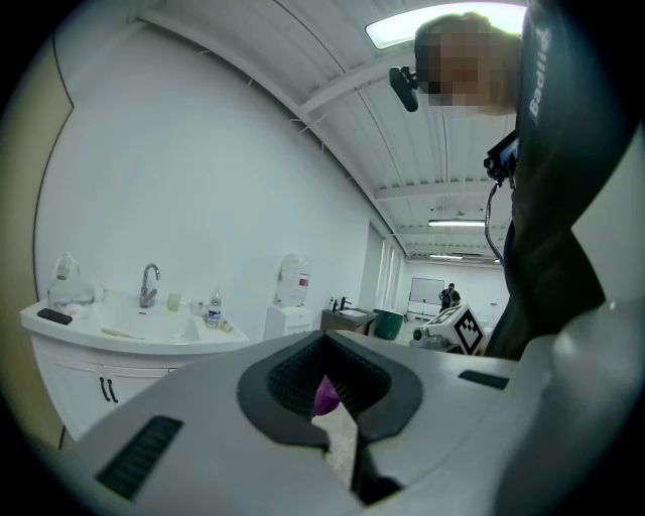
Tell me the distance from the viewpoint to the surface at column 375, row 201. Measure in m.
2.88
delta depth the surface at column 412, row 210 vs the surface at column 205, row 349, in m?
2.72
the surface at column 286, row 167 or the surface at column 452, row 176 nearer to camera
surface at column 286, row 167
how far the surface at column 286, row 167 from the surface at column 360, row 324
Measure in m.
1.97
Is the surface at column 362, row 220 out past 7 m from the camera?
No.
